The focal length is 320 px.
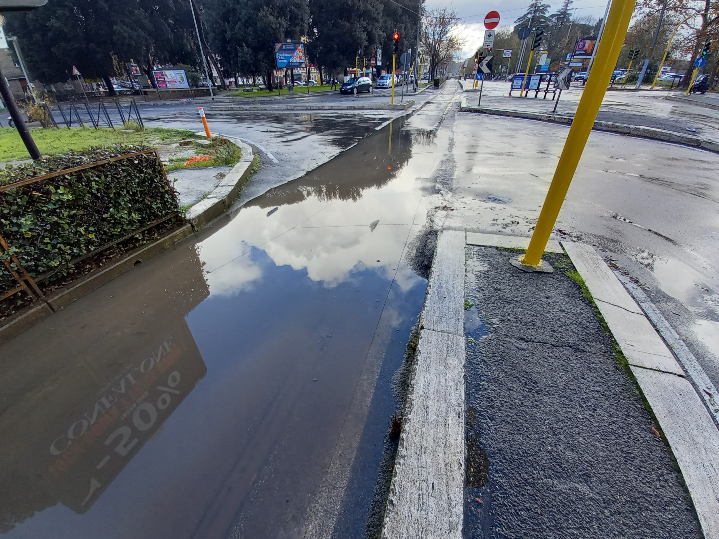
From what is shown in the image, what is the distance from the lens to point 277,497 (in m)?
1.85

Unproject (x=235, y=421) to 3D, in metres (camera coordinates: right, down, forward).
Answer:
(-0.88, 1.08, 2.24)

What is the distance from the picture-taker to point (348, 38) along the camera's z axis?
34.2 meters

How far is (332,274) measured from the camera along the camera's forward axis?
382cm

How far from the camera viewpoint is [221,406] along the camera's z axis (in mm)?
2351

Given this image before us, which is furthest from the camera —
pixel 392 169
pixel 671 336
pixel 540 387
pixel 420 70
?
pixel 420 70

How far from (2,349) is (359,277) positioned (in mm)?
3423

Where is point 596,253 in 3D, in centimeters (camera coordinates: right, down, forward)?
(282, -19, 377)

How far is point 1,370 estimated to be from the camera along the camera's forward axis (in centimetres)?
265

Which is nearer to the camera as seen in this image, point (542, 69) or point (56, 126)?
point (56, 126)

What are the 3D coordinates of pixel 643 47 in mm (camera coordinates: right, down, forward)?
(34418, -26985, 38285)

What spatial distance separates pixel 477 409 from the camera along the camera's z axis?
206cm

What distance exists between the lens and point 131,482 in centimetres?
192

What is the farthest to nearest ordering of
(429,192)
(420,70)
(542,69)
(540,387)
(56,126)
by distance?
(420,70) > (542,69) > (56,126) > (429,192) > (540,387)

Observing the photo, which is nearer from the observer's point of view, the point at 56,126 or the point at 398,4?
the point at 56,126

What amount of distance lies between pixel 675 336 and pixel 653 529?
1.84 meters

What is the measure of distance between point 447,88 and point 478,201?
45.4 meters

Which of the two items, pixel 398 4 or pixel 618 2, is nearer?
pixel 618 2

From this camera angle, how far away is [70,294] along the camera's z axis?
338 centimetres

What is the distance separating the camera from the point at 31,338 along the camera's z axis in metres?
2.96

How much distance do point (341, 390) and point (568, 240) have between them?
3821 mm

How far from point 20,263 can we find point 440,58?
80.1 m

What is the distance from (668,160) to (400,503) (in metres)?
11.0
